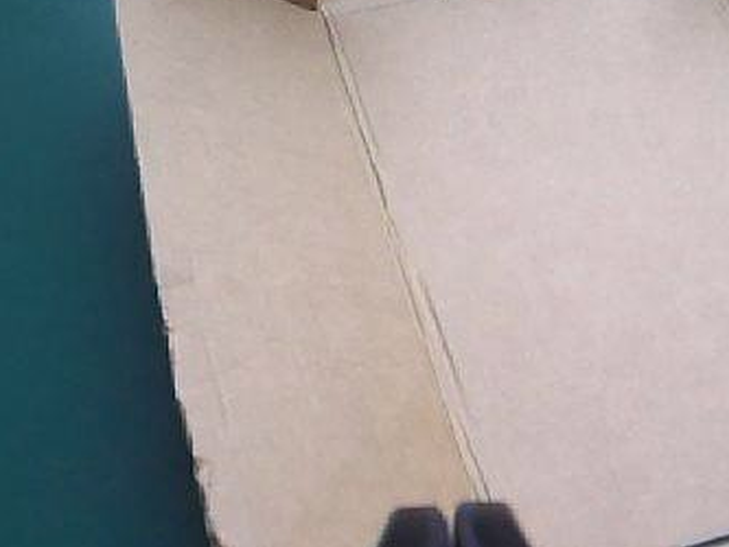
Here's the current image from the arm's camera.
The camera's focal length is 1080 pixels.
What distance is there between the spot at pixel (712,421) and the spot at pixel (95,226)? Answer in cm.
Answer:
As the crow flies, the spot at pixel (712,421) to the spot at pixel (95,226) is 24.2 centimeters.
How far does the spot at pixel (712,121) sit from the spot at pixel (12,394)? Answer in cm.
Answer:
The distance from the spot at pixel (12,394) to the spot at pixel (712,121) is 28.9 centimeters.
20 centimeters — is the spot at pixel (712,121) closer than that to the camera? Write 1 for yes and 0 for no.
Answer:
0
